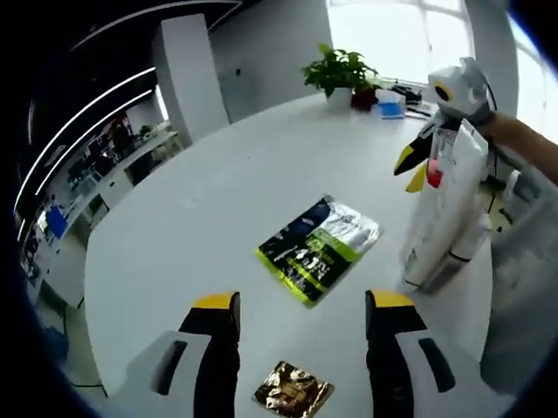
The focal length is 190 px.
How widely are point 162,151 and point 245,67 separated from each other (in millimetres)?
1902

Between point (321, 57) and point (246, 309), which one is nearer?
point (246, 309)

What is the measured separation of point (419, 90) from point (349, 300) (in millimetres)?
2310

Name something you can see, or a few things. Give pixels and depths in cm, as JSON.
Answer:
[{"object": "table", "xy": [219, 200], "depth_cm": 37.4}, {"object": "upright bottles", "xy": [444, 209], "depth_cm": 9.8}, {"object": "sachet", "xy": [320, 246], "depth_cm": 24.7}]

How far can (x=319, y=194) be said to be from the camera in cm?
33.5

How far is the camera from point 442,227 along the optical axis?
0.333ft

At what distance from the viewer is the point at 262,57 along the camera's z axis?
1.970 meters

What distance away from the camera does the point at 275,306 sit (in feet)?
0.647

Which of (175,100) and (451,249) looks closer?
(451,249)

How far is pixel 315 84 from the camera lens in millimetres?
759

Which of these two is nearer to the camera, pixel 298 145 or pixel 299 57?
pixel 298 145

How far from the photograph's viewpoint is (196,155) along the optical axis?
2.163 ft

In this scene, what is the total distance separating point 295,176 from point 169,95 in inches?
103.17

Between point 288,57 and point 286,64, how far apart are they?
0.102m

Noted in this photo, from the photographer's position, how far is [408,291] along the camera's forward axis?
178 millimetres

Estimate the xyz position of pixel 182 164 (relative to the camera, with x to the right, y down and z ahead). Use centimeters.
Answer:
(-46.4, -20.3, 62.4)

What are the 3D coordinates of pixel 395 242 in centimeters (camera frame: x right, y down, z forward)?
(13.8, 4.0, 23.2)

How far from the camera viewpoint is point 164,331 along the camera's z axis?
0.559 ft
